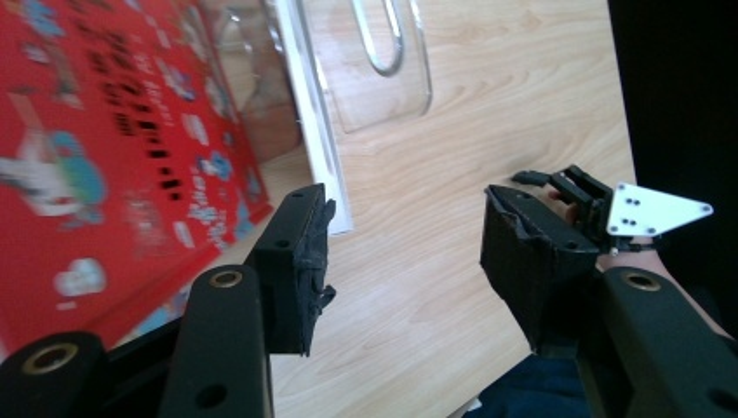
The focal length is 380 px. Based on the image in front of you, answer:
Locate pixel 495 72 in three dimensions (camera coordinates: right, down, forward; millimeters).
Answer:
(154, -167, 459)

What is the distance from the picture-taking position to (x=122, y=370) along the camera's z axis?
0.209 ft

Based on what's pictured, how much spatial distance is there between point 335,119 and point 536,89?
298mm

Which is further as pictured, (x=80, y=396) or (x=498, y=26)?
(x=498, y=26)

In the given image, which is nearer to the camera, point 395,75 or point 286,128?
point 395,75

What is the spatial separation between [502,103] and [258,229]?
32.9 cm

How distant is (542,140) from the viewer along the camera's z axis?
0.502 meters

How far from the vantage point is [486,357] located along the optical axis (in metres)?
0.457

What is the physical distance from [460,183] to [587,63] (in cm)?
30.6

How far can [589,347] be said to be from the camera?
0.074m

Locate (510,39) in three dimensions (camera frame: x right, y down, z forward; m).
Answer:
(0.178, -0.213, 0.471)

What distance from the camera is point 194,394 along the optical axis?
4.8 centimetres

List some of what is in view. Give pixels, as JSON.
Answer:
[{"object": "clear stand", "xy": [383, 60]}, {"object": "red book", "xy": [94, 157]}]

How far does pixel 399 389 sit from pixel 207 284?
0.376 meters

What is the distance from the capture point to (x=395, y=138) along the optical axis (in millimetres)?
391

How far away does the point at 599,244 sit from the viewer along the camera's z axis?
417mm

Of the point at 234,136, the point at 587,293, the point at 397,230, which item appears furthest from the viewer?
the point at 397,230

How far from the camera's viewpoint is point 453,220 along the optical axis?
1.406 ft
